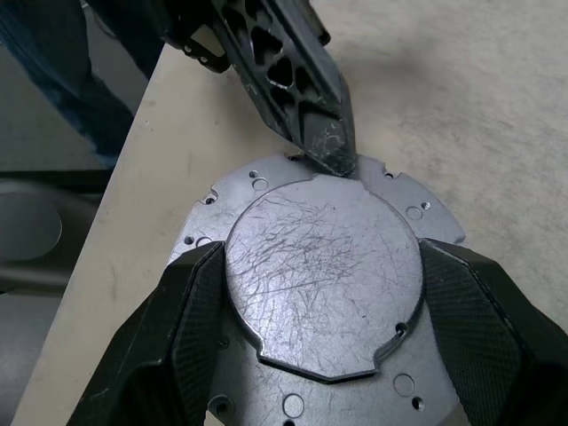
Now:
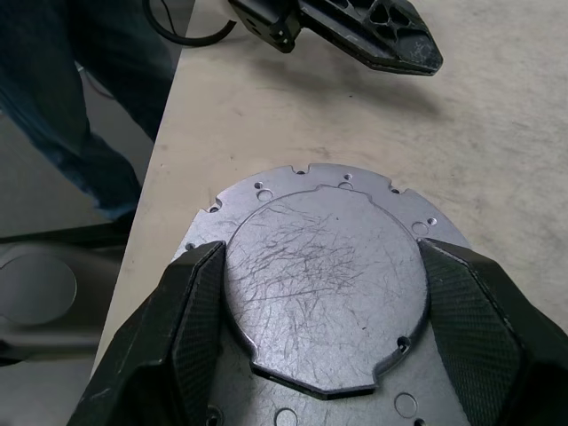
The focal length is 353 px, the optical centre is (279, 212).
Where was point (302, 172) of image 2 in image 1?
moved
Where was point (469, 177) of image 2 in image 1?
[445, 170]
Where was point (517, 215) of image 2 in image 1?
[483, 213]
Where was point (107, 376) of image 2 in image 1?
on the gripper
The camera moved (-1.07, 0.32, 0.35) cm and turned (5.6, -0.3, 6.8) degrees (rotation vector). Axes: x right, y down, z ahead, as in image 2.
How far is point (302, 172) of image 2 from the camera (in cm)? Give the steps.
Same point in image 1: it moved, so can't triangulate
Depth ≈ 12.5 cm
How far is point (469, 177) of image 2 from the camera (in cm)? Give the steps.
Same point in image 1: (445, 170)
Lens distortion: small
Without the rotation = (445, 170) rotated by (-5.6, 0.3, -6.8) degrees = (442, 185)
Shift in x = 442 − 469 = -27 px
Pixels from centre = 442 − 279 = 163 px
Depth = (focal length × move right − pixels from centre × move ahead) / shift = (353 × (-1.07) − 163 × 0.35) / (-27) = (-377.71 − 57.05) / (-27) = -434.76 / (-27) = 16.1 cm
